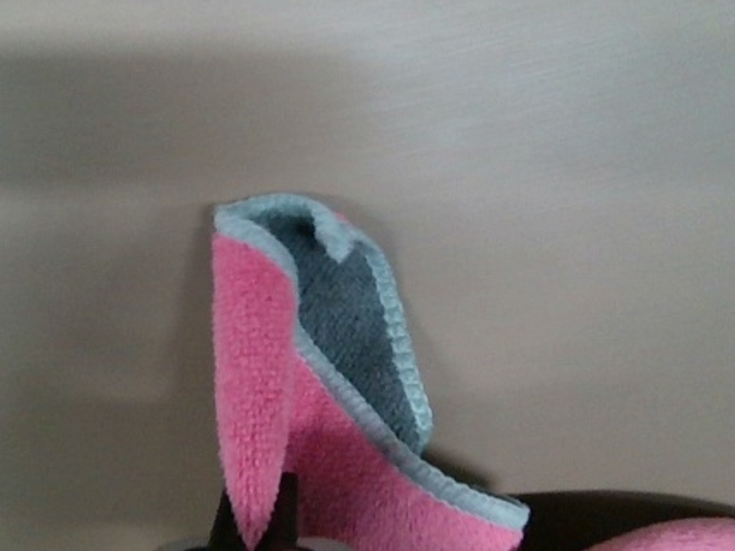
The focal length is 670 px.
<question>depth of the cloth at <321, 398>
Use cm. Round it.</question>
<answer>roughly 16 cm</answer>
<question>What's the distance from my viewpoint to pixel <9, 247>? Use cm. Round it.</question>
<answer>roughly 15 cm</answer>
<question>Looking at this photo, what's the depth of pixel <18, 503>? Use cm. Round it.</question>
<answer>roughly 17 cm</answer>
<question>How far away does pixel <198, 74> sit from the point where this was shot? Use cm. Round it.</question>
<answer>roughly 15 cm</answer>
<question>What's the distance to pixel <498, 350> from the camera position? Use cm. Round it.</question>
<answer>roughly 18 cm</answer>
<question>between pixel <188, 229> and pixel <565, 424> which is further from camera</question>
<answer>pixel <565, 424></answer>
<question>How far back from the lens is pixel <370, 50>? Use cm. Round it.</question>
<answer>roughly 15 cm</answer>
